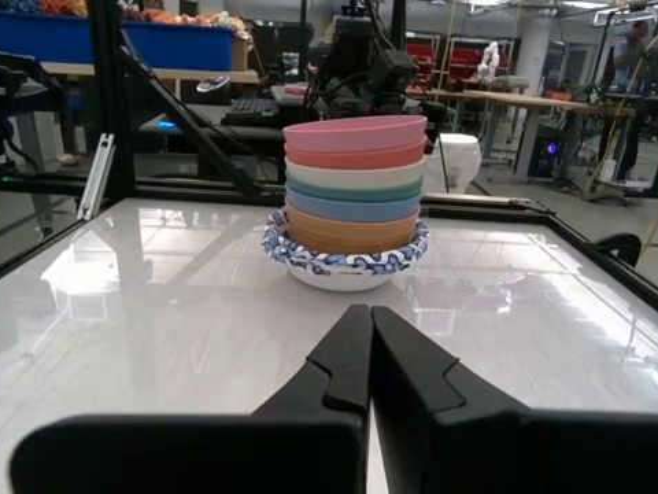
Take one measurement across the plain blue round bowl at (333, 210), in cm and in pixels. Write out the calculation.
Actual size ≈ 14.6 cm
Edge pixels: (287, 201), (417, 210)
Size in the image = sqrt((417 - 287)^2 + (210 - 201)^2) = 130 px
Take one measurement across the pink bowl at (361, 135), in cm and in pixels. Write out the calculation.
Actual size ≈ 14.5 cm
Edge pixels: (286, 139), (424, 130)
Size in the image = sqrt((424 - 286)^2 + (139 - 130)^2) = 138 px
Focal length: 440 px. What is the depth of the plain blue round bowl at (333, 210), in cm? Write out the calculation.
Depth = focal length * actual size / size in the image = 440 * 14.6 / 130 = 49.4 cm
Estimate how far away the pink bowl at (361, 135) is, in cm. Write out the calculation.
Depth = focal length * actual size / size in the image = 440 * 14.5 / 138 = 46.2 cm
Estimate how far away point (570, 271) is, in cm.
63.6
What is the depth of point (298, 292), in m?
0.515
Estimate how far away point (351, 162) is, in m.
0.445
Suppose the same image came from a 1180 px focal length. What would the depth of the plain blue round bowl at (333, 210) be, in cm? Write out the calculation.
Depth = focal length * actual size / size in the image = 1180 * 14.6 / 130 = 132.5 cm
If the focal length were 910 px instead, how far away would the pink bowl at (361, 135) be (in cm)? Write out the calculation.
Depth = focal length * actual size / size in the image = 910 * 14.5 / 138 = 95.6 cm
